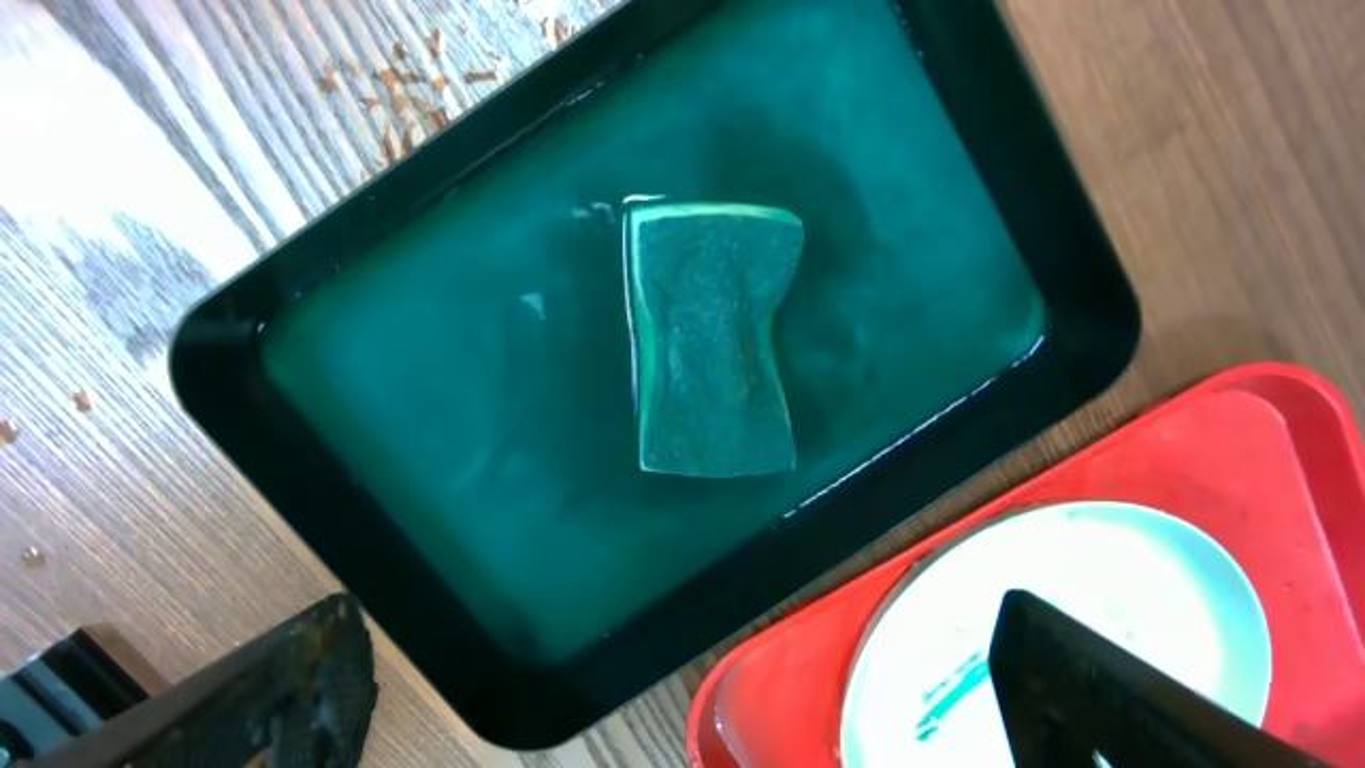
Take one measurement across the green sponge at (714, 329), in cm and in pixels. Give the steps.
Real size ≈ 9.1 cm
Opposite edges: (714, 203), (714, 476)
Size in pixels = 476 − 203 = 273 px
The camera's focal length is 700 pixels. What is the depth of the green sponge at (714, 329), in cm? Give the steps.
Distance = focal length × real size / size in pixels = 700 × 9.1 / 273 = 23.3 cm
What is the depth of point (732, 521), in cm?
27.2
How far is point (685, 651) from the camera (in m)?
0.252
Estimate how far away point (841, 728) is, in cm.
29.7
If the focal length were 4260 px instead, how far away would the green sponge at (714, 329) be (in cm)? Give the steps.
Distance = focal length × real size / size in pixels = 4260 × 9.1 / 273 = 142.0 cm
